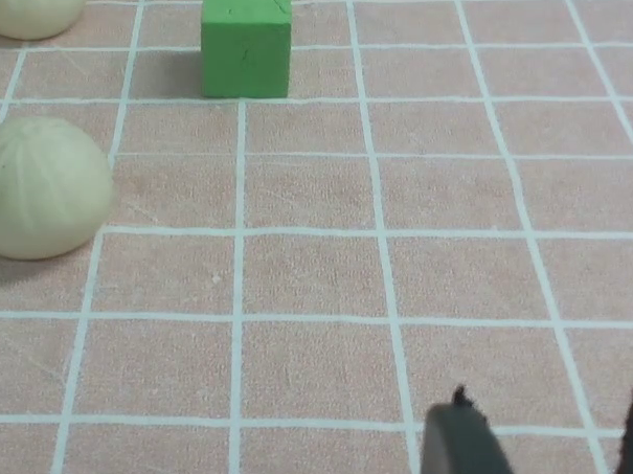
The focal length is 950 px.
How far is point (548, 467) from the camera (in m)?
0.260
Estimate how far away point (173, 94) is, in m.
0.404
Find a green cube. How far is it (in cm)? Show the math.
Pixel: (248, 5)
Opposite edges: (201, 39), (291, 39)
Apparent span = 291 - 201 = 90 px
True span ≈ 3.6 cm
Distance = focal length · true span / apparent span = 950 · 3.6 / 90 = 38.0 cm
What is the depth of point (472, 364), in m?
0.288
